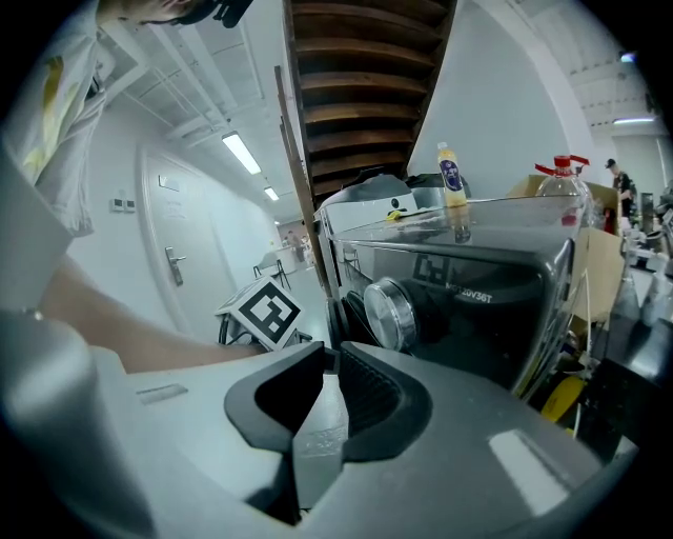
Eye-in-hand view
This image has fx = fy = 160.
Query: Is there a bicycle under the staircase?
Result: No, there isn't.
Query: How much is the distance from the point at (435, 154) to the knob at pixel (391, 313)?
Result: About 1.70 m.
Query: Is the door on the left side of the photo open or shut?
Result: The door is shut.
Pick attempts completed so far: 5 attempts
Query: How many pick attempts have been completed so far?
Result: 5 attempts have been completed so far.
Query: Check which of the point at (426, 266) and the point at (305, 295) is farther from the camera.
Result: The point at (305, 295).
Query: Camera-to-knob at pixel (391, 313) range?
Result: About 0.11 m.
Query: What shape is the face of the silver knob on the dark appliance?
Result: Round, like a circle.
